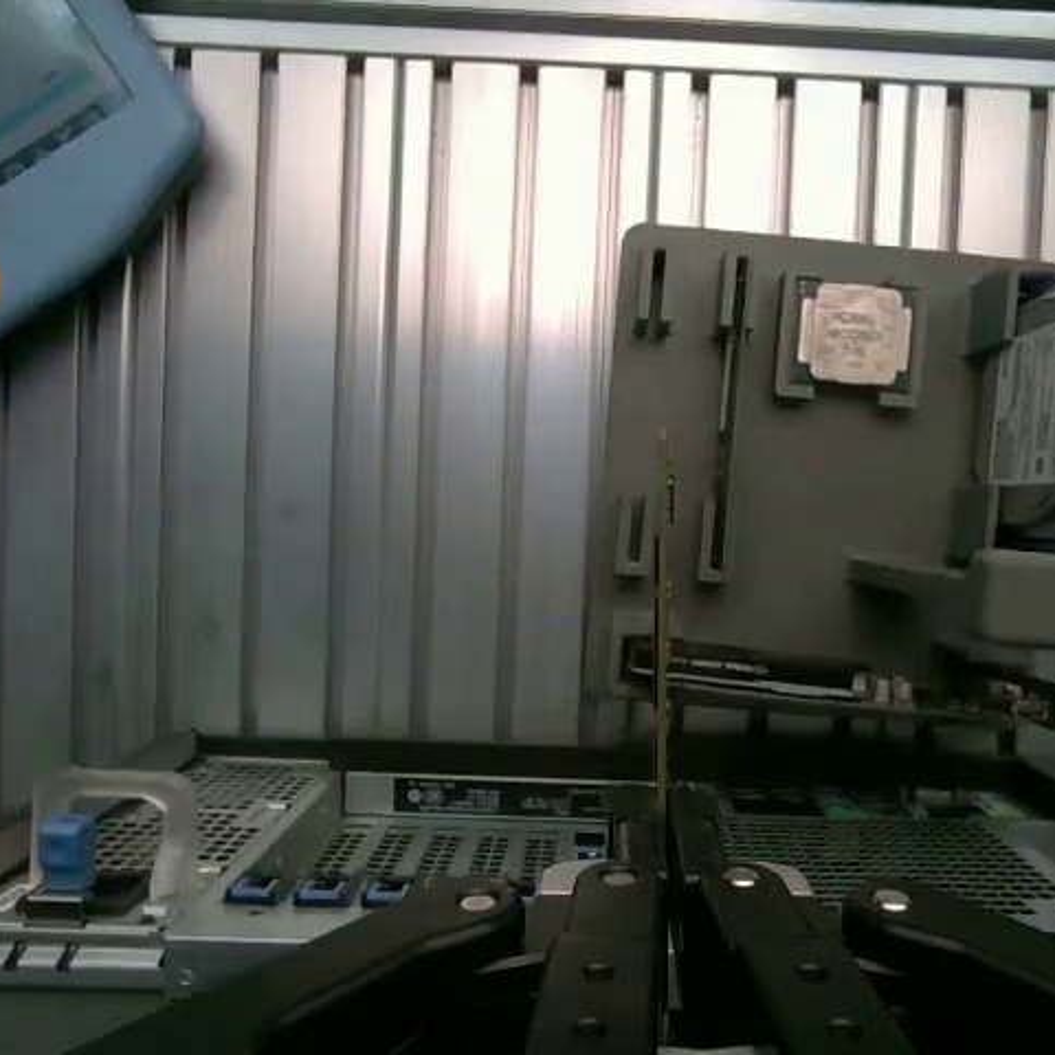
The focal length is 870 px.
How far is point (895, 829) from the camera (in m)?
0.332
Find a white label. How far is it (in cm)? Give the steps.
Location: (1045, 368)
Edges: (1034, 483), (1049, 325)
Apparent size = √((1049 - 1034)² + (483 - 325)²) = 159 px
Real size ≈ 6.0 cm
Depth = focal length · real size / apparent size = 870 · 6.0 / 159 = 32.8 cm
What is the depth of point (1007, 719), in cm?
31.9
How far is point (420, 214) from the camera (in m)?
0.392
